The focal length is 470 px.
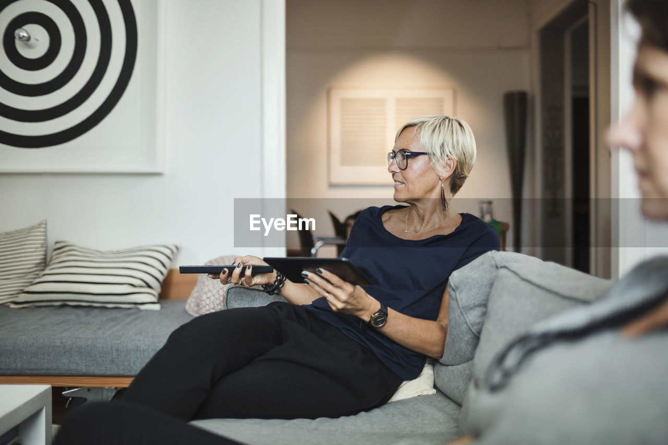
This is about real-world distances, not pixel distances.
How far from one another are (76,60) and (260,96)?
1.02 meters

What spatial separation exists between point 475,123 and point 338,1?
185 cm

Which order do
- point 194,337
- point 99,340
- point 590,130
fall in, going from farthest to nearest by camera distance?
point 590,130 > point 99,340 > point 194,337

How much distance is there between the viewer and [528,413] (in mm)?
466

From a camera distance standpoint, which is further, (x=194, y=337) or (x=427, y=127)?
(x=427, y=127)

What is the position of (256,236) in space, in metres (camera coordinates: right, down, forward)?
(-0.42, 0.07, 2.53)

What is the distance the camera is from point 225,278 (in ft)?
4.57

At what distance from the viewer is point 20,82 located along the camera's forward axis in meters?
2.56

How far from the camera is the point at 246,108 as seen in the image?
8.34ft

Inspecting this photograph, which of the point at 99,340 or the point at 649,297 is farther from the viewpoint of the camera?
the point at 99,340

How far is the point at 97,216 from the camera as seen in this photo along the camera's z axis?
257 cm

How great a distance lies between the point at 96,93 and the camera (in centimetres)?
254

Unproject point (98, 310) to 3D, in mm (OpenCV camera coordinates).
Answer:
(-1114, 414, 2217)

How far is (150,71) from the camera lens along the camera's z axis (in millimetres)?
2510

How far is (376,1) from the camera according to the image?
4723 mm

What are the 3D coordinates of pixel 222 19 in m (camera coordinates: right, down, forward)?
(-0.60, -1.10, 2.53)

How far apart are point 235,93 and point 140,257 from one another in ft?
3.28

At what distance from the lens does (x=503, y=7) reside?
4652mm

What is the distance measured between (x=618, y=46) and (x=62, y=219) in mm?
3076

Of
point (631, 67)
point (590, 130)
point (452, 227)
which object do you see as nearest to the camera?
point (631, 67)

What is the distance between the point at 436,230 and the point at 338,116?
11.3 ft

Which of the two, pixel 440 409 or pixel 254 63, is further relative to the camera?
pixel 254 63

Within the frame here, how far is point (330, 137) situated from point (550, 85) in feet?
6.96
